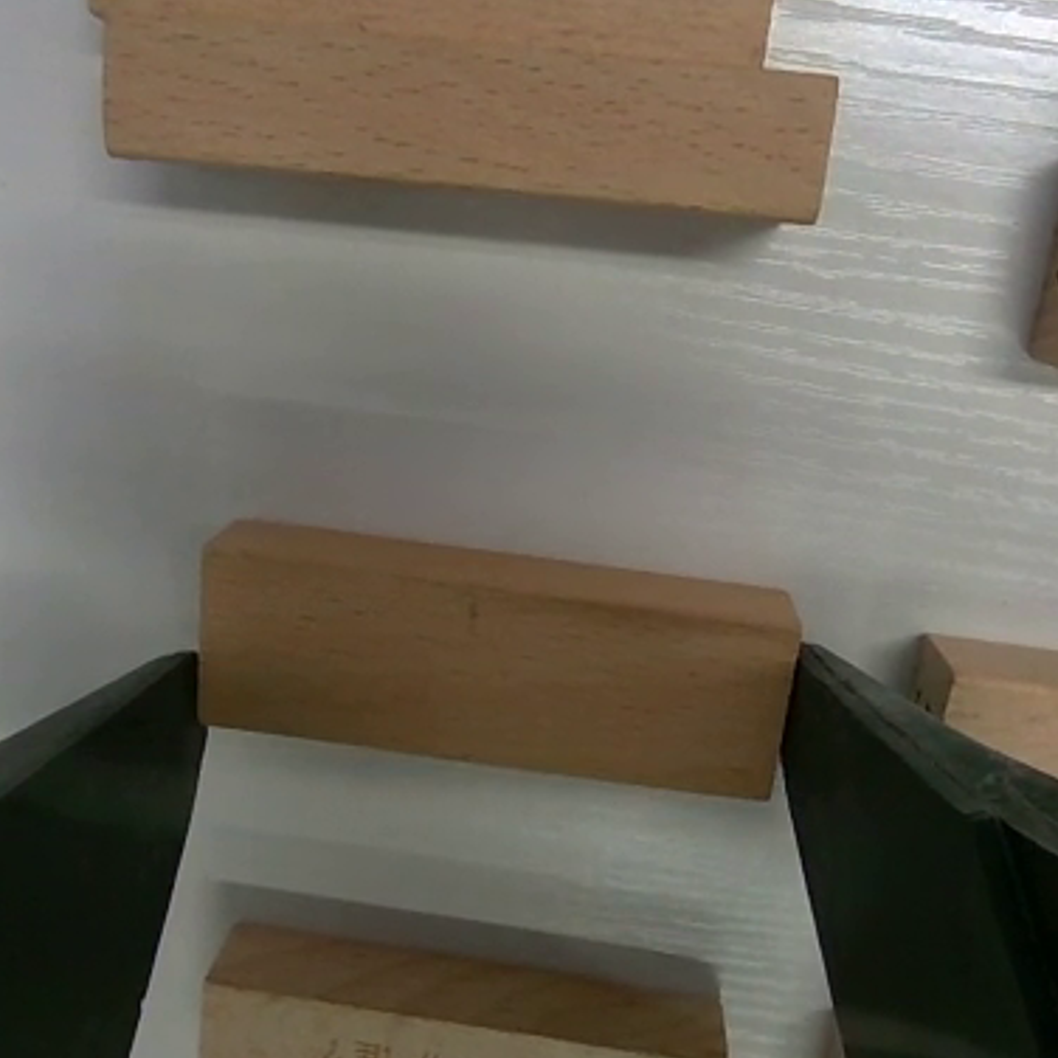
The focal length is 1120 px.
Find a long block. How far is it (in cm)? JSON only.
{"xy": [350, 102], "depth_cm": 11.4}
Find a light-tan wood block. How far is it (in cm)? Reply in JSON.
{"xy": [364, 1045], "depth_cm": 15.7}
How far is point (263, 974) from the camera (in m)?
0.159
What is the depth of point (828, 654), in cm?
14.1
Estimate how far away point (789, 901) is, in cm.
16.1
